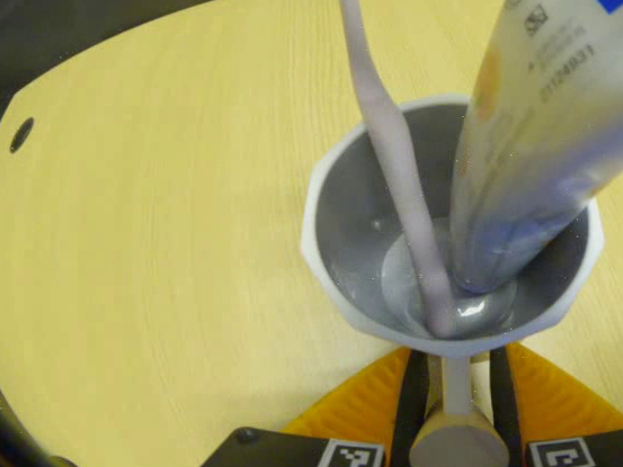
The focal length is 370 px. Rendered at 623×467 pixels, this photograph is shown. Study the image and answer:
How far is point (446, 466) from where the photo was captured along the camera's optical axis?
2.58 inches

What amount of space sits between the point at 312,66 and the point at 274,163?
10.5cm

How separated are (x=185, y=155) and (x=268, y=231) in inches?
4.07

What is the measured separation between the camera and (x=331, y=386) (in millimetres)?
183

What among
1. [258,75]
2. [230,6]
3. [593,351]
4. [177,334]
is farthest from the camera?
[230,6]

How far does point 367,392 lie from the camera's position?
0.11 m

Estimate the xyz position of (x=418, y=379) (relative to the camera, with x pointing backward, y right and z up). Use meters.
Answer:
(-0.113, 0.033, -0.059)

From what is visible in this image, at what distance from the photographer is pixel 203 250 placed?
231 mm

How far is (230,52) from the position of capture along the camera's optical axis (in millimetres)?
301

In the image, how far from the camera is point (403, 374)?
11.9 cm

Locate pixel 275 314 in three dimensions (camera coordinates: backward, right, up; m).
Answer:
(-0.204, -0.023, -0.052)

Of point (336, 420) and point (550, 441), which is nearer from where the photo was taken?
point (550, 441)

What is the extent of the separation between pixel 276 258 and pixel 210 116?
5.74 inches

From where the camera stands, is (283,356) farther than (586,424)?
Yes

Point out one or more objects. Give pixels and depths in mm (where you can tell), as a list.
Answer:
- silver toothpaste tube (583,87)
- pale toothbrush (373,87)
- wooden desktop (154,231): 246 mm
- white-rimmed cup (356,231)

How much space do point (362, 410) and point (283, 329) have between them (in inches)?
4.11

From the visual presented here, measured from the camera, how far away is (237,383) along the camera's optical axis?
19.6 centimetres

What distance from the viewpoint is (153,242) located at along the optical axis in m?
0.24
